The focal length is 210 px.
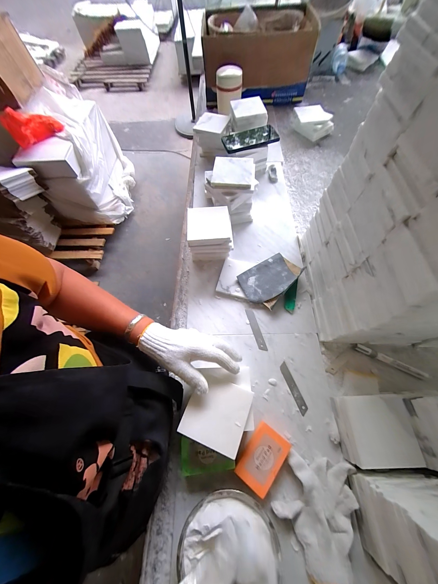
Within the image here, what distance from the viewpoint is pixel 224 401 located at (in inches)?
13.80

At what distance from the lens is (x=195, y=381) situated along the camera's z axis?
33.8 cm

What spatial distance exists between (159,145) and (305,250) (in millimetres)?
2147

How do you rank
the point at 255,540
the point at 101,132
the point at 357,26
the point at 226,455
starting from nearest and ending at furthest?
the point at 255,540
the point at 226,455
the point at 357,26
the point at 101,132

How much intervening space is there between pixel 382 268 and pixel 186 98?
8.536 feet

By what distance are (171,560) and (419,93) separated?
28.94 inches

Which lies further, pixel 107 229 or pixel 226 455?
pixel 107 229

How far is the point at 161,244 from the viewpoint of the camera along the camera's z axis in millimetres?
1647

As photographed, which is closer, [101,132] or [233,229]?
[233,229]

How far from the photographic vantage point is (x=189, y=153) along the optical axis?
2.012 metres

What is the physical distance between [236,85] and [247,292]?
29.20 inches

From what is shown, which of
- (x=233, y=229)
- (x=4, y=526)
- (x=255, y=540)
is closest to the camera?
(x=4, y=526)

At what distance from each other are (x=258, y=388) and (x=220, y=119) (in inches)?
32.92

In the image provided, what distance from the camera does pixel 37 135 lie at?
1216 mm

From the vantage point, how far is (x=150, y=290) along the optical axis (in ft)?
5.020

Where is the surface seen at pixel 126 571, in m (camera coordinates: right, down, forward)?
(-0.395, 1.195, 0.884)

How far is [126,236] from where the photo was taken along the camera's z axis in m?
1.646

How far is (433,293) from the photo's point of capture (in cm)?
23.0

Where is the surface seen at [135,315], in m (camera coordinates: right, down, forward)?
(-0.146, 0.042, 0.363)

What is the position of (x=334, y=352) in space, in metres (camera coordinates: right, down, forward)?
(0.265, 0.139, 0.473)

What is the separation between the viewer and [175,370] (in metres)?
0.334

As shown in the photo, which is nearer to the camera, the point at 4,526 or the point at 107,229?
the point at 4,526

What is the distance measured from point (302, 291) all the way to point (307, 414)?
10.64 inches
